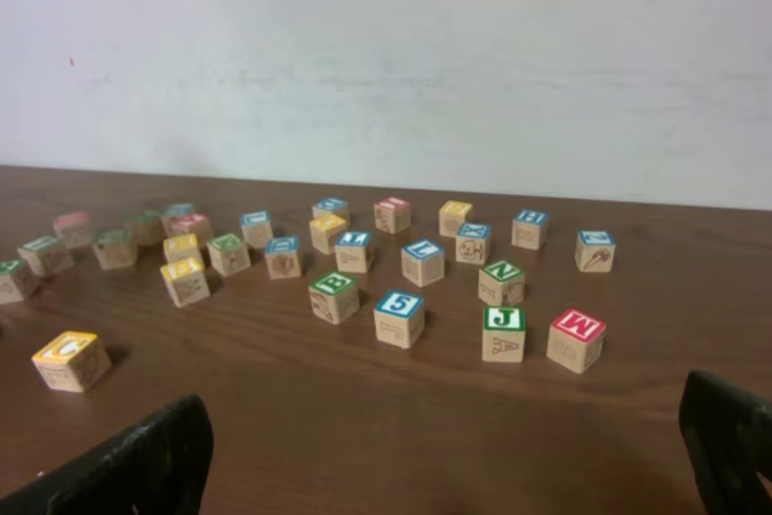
Moving forward 7.8 centimetres along where it's aimed, does the hand stay short of the yellow-faced cube at (72, 362)?

yep

With respect to the gripper, is the yellow-faced cube at (72, 362) located on the left or on the right?

left

